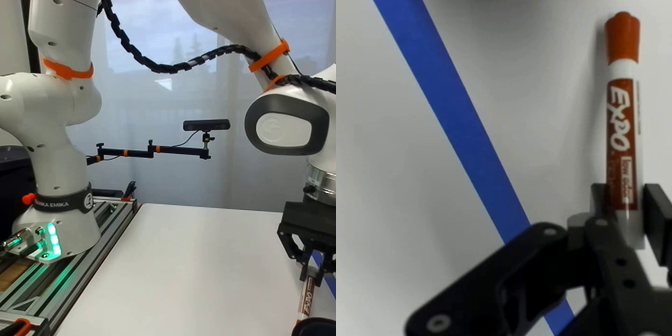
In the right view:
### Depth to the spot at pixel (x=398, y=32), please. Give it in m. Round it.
0.21 m

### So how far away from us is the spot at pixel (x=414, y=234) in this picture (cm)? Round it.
27 cm

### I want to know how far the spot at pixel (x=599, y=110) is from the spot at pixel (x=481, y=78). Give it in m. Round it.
0.07 m

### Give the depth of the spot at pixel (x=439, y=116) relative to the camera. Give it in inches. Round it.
9 in

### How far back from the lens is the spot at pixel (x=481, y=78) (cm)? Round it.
21 cm

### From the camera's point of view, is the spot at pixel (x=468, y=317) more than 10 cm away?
No

